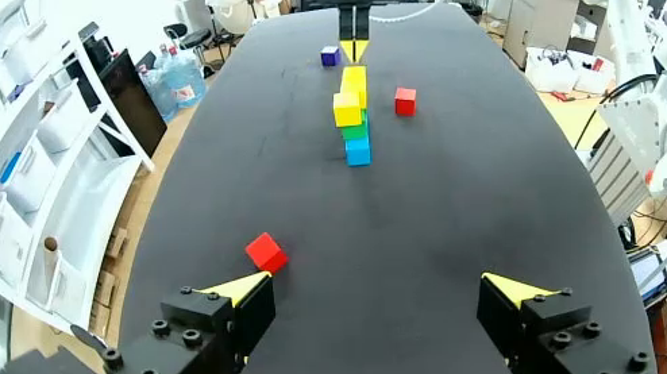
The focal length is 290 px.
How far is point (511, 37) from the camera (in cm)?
198.9
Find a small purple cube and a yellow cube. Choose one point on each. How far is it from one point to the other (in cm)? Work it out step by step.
Small purple cube: at (330, 53), depth ≈ 53.5 cm
Yellow cube: at (344, 103), depth ≈ 32.6 cm
Gap in the image plane ≈ 17.0 cm
Depth gap = 53.5 - 32.6 = 20.9 cm
Total distance = sqrt(gap in the image plane^2 + depth gap^2) = sqrt(17.0^2 + 20.9^2) = 26.9 cm
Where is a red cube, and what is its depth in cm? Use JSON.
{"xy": [263, 249], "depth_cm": 27.8}
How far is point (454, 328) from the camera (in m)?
0.242
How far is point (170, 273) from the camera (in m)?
0.279
